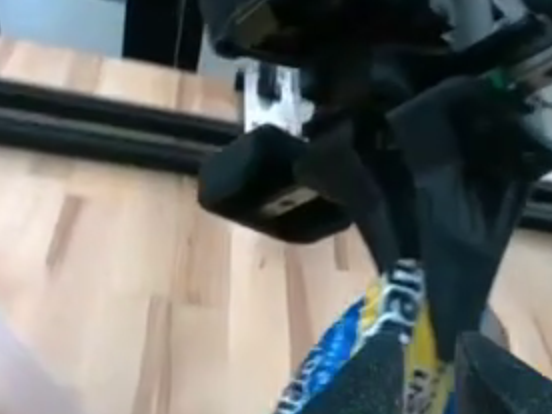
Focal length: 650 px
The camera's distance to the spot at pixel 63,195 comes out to 542 mm.
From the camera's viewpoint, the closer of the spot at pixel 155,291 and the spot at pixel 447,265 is the spot at pixel 447,265.
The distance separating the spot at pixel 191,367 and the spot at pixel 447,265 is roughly 289 mm.
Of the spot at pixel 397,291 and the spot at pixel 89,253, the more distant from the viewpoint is the spot at pixel 89,253.
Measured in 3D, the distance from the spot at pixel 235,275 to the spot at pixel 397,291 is 333 mm.
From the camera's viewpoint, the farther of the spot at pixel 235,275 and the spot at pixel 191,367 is the spot at pixel 235,275.
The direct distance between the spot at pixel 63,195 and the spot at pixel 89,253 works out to 67 mm.
